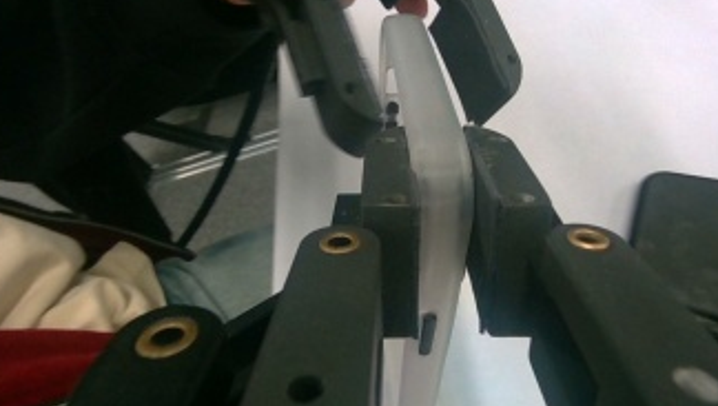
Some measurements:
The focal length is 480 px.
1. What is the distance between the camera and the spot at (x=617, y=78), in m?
0.298
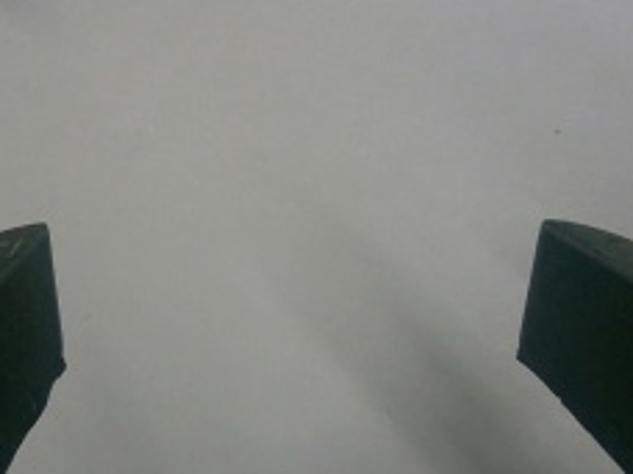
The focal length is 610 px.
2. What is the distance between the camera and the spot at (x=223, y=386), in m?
0.155
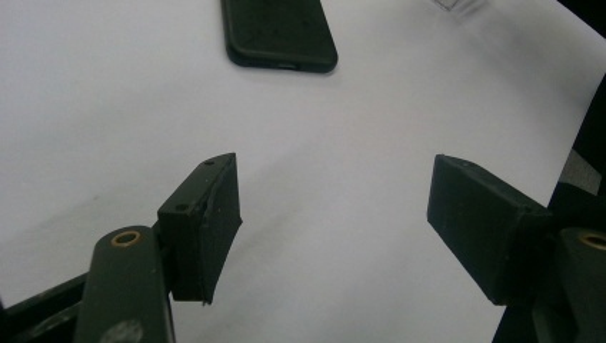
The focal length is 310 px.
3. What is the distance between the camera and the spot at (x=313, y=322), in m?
0.144
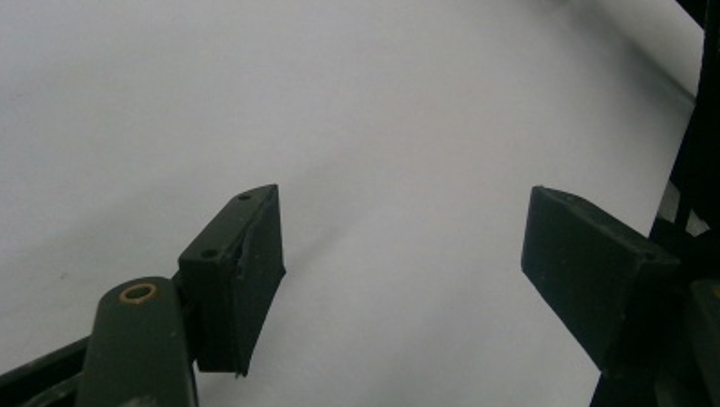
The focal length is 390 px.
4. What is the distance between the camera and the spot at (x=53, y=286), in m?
0.120
